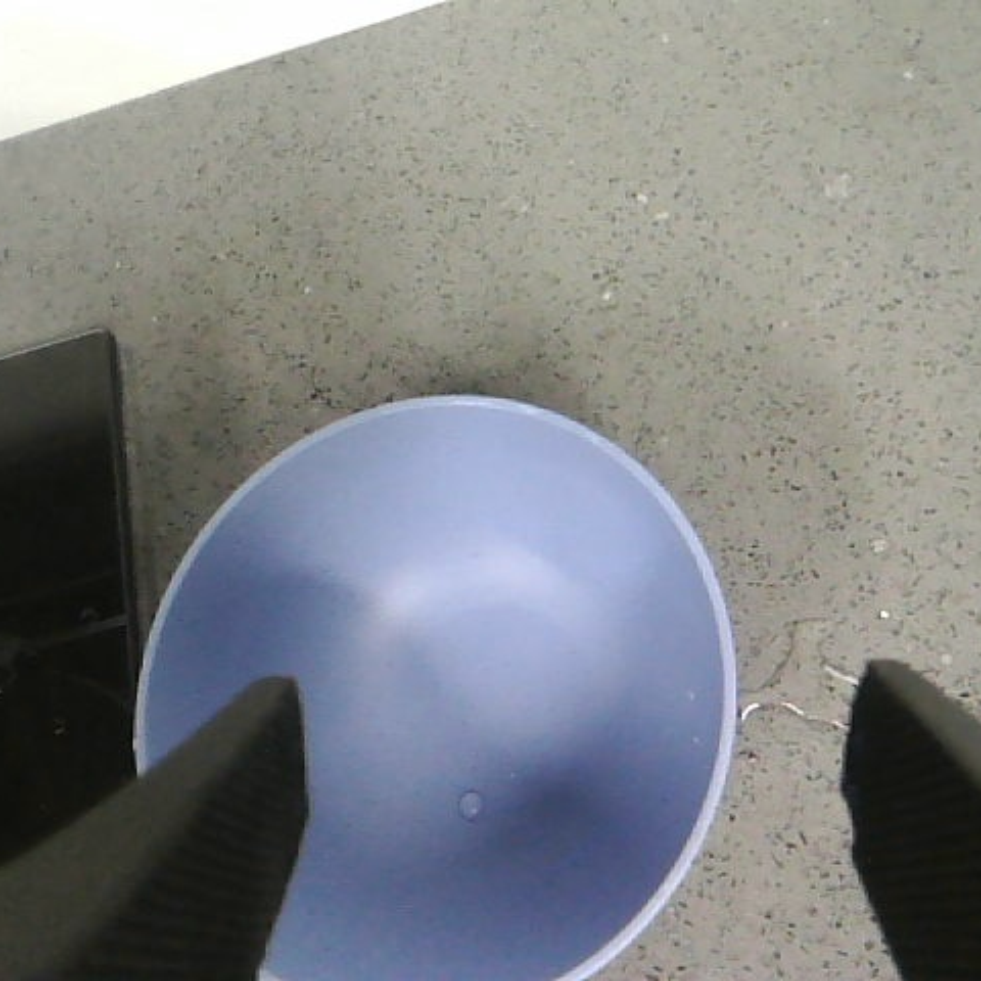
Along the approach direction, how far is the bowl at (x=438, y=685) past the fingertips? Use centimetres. 17.1 centimetres.
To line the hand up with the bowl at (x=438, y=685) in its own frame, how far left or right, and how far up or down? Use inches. Left by 1.7 inches, down by 4.0 inches.
